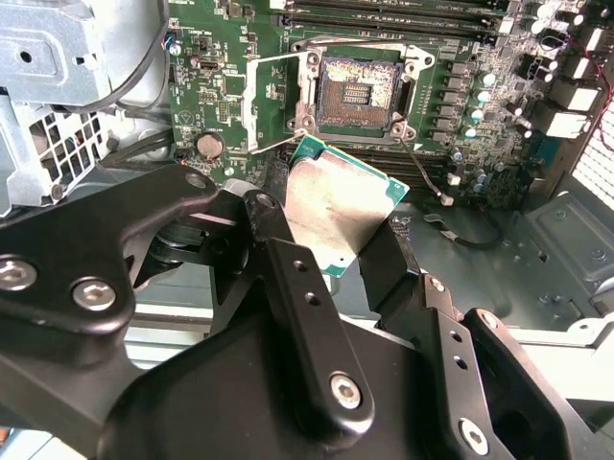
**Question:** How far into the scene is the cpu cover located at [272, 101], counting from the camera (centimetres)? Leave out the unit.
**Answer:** 29.1

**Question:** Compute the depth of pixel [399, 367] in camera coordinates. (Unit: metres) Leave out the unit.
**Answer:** 0.083

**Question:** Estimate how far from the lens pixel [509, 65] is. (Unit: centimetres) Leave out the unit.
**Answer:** 27.2

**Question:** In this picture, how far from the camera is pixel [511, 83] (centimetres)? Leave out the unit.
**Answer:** 27.9

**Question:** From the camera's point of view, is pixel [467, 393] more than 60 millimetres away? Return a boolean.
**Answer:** True

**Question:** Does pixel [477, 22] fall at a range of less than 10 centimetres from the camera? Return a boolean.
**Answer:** False

